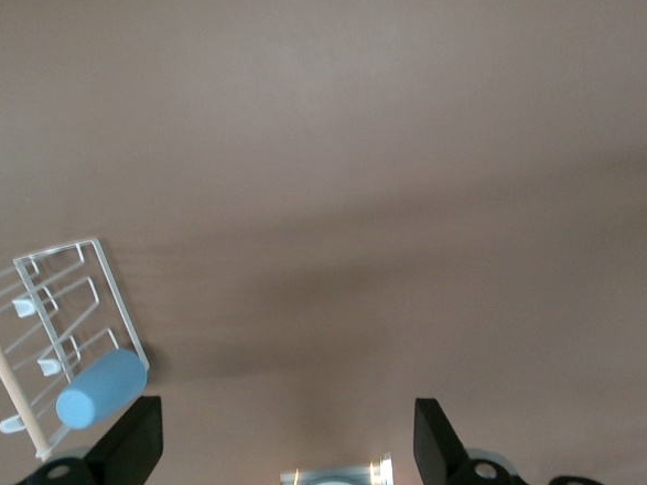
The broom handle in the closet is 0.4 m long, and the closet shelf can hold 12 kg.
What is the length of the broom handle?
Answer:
0.4 m
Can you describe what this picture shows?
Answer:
A white wire rack with a light-blue cup lying on it sits at the left of a plain brownish-grey surface, with black gripper fingers at the bottom edge.
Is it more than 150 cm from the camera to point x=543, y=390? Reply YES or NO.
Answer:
NO.
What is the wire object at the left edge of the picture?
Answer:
It is a white wire dish rack.
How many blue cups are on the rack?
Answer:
Just one
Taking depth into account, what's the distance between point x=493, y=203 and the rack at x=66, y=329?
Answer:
66.5 cm.
